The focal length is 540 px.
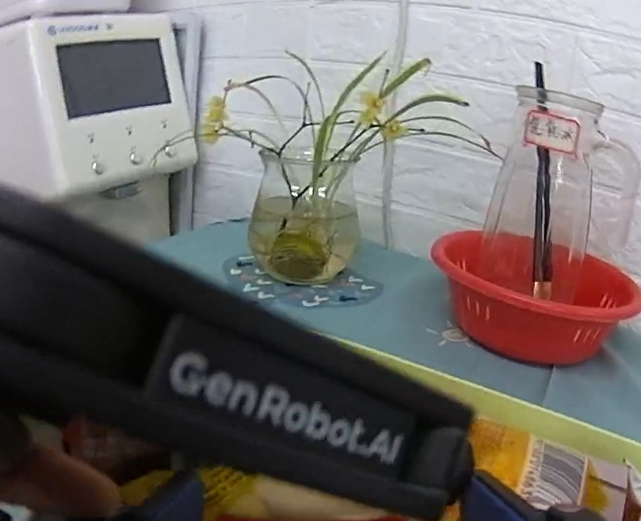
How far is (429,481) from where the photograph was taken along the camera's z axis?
2.81 inches

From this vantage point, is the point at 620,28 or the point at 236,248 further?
the point at 236,248

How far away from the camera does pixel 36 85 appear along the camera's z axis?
21.25 inches

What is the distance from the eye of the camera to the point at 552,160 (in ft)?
1.358

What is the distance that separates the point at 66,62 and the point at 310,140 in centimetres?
31.0

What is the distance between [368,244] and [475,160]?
6.44 inches

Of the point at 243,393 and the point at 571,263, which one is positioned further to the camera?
the point at 571,263

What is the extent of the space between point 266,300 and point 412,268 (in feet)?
0.572

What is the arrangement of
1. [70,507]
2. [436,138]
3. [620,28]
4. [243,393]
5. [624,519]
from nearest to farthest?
[243,393], [70,507], [624,519], [620,28], [436,138]

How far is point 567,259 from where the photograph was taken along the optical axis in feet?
1.429

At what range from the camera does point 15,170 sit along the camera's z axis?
61.1 cm

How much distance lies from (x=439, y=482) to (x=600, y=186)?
1.351 ft

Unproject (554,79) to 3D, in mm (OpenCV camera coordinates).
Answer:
(222, -182, 476)

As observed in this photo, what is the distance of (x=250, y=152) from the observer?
70.8 centimetres

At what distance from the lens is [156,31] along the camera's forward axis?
2.186 ft

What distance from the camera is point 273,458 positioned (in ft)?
0.200

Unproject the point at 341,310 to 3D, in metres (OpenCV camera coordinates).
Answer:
(0.018, 0.043, 0.474)

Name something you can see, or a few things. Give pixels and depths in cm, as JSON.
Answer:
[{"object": "white appliance", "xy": [86, 95], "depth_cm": 58.6}]
